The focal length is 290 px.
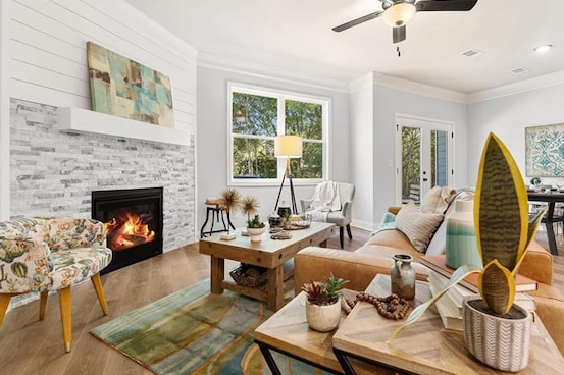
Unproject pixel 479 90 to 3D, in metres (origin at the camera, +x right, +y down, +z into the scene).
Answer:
(4.07, -2.00, 5.62)

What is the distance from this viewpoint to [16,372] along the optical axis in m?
1.55

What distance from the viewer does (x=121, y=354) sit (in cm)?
166

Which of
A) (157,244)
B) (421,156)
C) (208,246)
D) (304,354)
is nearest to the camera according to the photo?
(304,354)

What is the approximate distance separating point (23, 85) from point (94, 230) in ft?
4.16

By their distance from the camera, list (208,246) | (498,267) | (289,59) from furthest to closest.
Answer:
(289,59)
(208,246)
(498,267)

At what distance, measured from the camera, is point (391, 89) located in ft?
16.7

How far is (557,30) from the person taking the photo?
317cm

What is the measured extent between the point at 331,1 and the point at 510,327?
10.1ft

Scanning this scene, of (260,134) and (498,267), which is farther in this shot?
(260,134)

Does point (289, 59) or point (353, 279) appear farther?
point (289, 59)

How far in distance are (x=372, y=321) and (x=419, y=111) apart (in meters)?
5.51

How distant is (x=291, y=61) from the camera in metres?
4.43

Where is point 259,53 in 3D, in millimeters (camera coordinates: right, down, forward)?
(-309, -1932, 4139)

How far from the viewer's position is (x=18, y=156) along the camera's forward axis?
231cm

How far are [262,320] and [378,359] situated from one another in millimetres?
1343

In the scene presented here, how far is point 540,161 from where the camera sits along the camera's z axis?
4809mm

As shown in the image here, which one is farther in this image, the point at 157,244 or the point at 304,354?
the point at 157,244

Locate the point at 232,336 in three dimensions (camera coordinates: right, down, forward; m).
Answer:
(-0.29, 0.90, 1.78)

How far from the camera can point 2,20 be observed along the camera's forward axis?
2169 mm

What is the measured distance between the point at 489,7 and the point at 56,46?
4077mm

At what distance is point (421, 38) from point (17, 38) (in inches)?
159

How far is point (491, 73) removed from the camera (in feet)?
15.4
